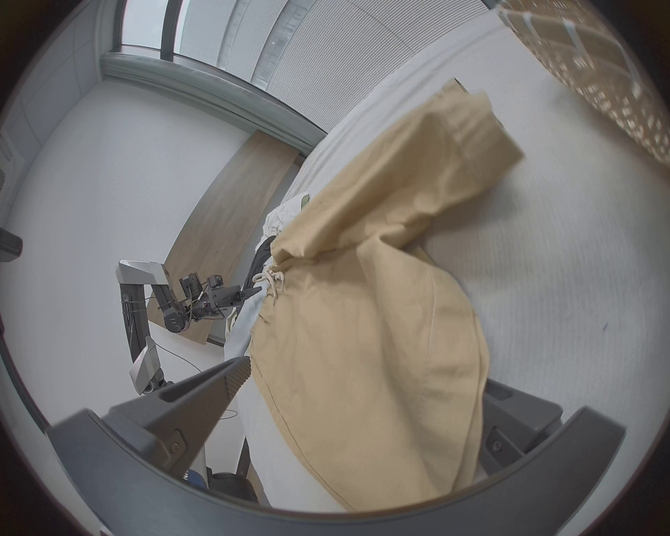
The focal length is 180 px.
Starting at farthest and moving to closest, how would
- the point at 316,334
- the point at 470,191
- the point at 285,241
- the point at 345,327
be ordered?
the point at 285,241, the point at 316,334, the point at 345,327, the point at 470,191

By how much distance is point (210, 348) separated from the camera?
0.921m

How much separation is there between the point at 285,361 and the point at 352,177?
0.272 m

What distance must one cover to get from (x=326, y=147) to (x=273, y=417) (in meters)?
0.964

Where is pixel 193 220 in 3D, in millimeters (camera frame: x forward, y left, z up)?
(889, 836, 291)

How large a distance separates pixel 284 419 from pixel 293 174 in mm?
1493

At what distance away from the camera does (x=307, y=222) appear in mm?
292

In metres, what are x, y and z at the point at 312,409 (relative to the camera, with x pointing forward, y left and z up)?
(0.149, 0.021, -0.137)

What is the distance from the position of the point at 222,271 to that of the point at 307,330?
948 mm

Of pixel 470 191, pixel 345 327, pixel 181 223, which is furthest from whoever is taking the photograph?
pixel 181 223

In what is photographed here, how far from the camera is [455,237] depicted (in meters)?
0.105

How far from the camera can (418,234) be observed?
5.39 inches

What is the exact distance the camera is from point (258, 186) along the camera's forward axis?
110.6 centimetres

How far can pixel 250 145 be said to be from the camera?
3.601ft

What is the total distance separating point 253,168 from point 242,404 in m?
1.322

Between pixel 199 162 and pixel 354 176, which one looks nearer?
pixel 354 176

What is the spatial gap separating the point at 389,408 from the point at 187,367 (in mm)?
1260

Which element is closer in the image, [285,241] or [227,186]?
[285,241]

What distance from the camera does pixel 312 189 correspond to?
556mm

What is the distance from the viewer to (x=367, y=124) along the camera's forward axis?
386mm

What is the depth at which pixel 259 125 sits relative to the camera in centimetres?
107.0

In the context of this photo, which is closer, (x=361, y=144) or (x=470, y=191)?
(x=470, y=191)

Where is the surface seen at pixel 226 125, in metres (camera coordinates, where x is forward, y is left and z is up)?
(1.057, 0.846, 1.127)
